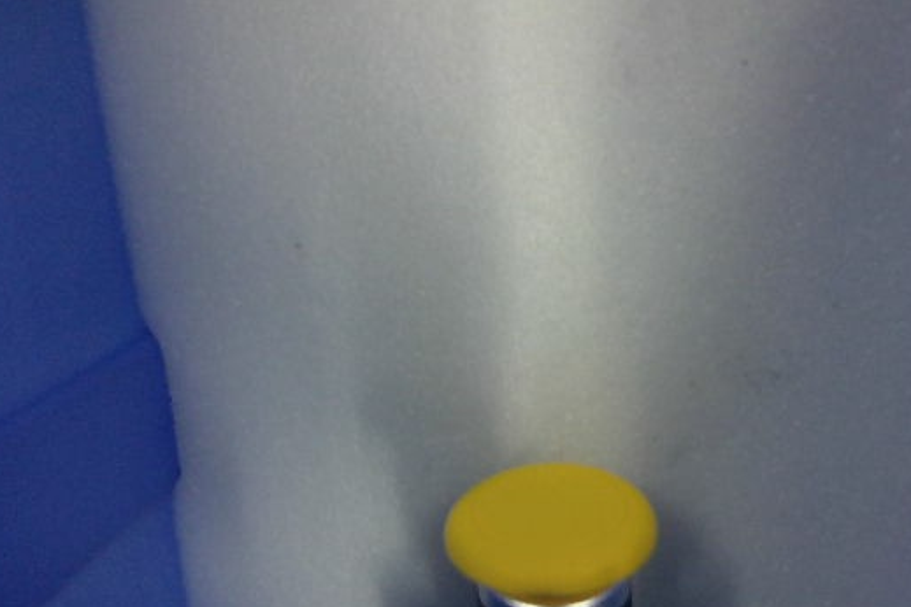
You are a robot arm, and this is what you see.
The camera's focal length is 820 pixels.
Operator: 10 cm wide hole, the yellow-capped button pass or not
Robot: yes
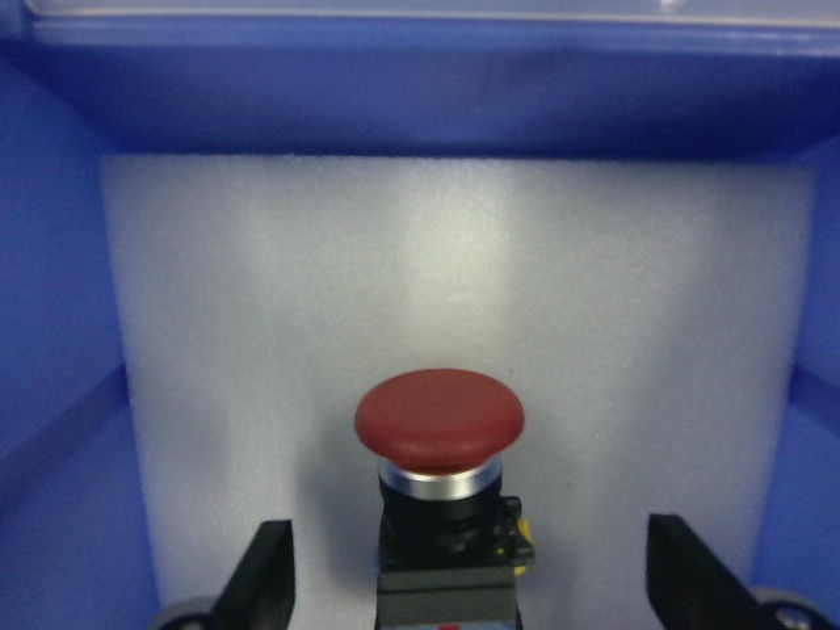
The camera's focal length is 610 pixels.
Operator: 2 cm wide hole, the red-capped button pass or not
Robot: no
